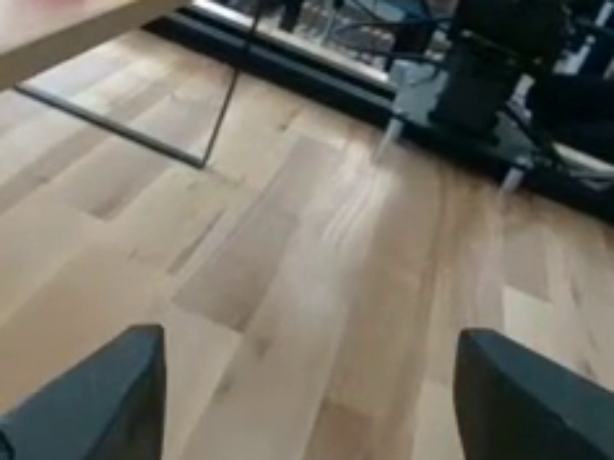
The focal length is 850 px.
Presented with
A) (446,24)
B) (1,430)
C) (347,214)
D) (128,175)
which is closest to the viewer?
(1,430)

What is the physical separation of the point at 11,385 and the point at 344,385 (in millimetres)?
150

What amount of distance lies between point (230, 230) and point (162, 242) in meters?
0.050

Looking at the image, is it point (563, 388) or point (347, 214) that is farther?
point (347, 214)

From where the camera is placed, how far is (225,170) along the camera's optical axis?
0.544 metres

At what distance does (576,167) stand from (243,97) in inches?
11.44

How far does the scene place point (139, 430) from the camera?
0.282ft

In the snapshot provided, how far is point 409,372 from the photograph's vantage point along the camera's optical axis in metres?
0.418

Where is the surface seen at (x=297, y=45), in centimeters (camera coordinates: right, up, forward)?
(-1.0, 17.6, 80.5)

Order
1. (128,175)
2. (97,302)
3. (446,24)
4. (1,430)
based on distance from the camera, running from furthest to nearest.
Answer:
(446,24) → (128,175) → (97,302) → (1,430)

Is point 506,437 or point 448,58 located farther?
point 448,58

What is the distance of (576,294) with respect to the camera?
572 millimetres

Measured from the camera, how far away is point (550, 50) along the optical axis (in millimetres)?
686

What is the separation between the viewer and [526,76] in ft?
2.326

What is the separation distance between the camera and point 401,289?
0.489 metres

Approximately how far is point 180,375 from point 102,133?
0.226 meters

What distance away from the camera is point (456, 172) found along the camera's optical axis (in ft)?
2.302

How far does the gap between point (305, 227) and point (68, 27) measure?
0.982 ft

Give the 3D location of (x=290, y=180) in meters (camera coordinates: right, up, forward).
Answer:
(-0.012, 0.033, 0.565)

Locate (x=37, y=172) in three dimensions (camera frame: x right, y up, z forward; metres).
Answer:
(-0.148, 0.031, 0.452)

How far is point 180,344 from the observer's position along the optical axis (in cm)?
36.9

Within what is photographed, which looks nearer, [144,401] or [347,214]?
[144,401]

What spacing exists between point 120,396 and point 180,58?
2.150 feet
